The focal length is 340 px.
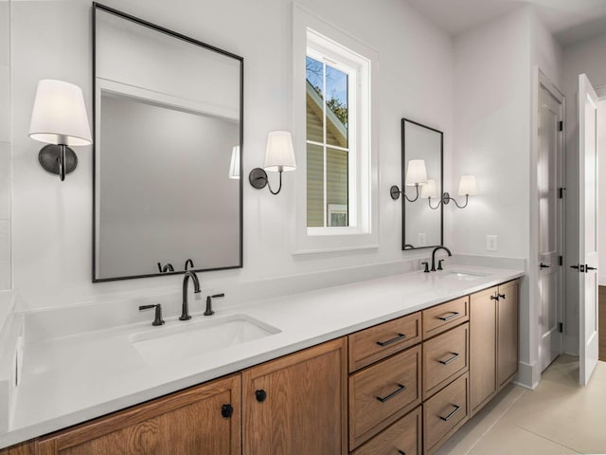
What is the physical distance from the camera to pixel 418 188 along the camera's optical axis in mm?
2656

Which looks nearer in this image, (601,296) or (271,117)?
(271,117)

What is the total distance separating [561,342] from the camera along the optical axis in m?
3.19

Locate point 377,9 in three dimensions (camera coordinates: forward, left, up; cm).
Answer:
(235, -51, 148)

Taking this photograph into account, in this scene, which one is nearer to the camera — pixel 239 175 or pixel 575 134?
pixel 239 175

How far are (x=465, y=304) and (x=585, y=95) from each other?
1.87 m

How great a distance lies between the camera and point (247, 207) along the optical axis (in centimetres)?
166

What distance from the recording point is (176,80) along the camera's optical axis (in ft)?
4.67

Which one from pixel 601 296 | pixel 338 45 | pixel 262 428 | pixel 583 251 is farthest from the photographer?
pixel 601 296

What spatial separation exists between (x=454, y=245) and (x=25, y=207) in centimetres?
295

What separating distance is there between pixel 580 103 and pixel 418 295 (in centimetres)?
200

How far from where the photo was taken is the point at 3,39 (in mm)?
1043

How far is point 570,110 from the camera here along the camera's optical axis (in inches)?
125

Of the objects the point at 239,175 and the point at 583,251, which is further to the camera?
the point at 583,251

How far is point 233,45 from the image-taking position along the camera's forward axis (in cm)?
162

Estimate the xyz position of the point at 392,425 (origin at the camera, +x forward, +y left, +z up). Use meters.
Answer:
(1.49, -0.39, -0.85)

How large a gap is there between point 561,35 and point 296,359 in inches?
143

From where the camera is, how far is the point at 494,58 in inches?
109

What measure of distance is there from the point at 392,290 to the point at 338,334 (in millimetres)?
771

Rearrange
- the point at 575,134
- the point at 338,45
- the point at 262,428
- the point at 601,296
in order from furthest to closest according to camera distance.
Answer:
the point at 601,296 > the point at 575,134 > the point at 338,45 > the point at 262,428

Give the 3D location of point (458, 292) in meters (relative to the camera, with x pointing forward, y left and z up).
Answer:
(1.87, -0.85, -0.35)

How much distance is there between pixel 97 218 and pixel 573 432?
2.74m

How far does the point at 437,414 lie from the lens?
5.72ft
